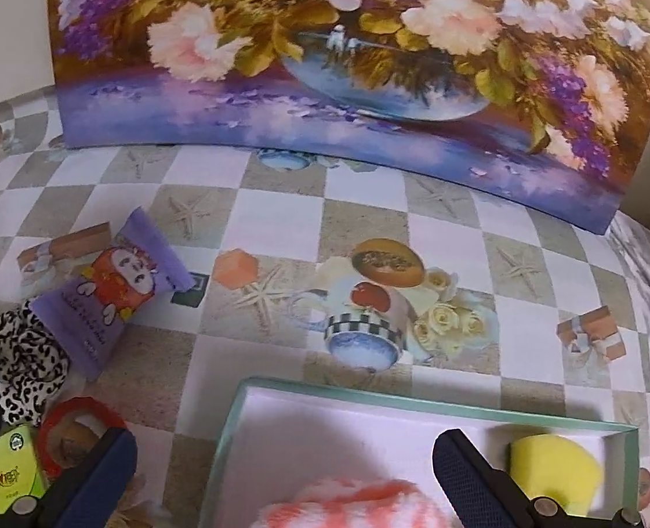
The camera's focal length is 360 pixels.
Depth-wise, how much farther is the flower painting near (345, 43) than the yellow sponge near (553, 473)?
Approximately 9.3 centimeters.
Depth-wise, how much farther is the black-and-white leopard scrunchie near (27, 362) than the green tissue pack near (11, 466)?
Approximately 3.6 centimeters.
How much distance separates the camera from the purple snack pouch near (118, 287)?
Approximately 17.6 centimeters.
what depth is the green-rimmed white tray near (391, 400) at
Approximately 16.8 centimeters.
How far is the point at (15, 438) from where the picture was taken?
Approximately 12.5 centimeters.
